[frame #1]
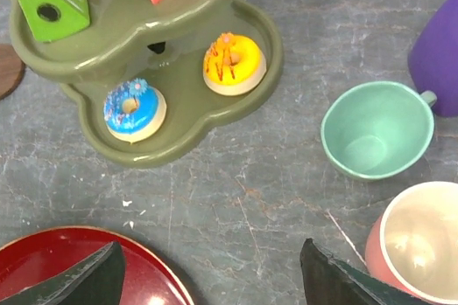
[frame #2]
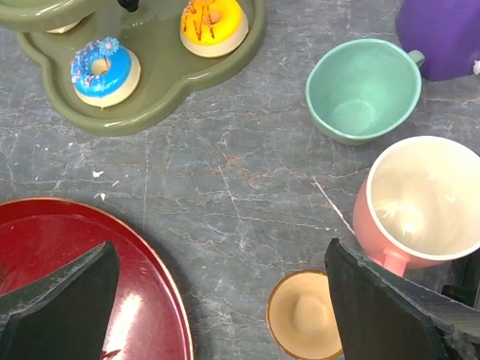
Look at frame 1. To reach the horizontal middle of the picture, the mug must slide left.
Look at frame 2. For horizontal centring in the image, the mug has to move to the left.
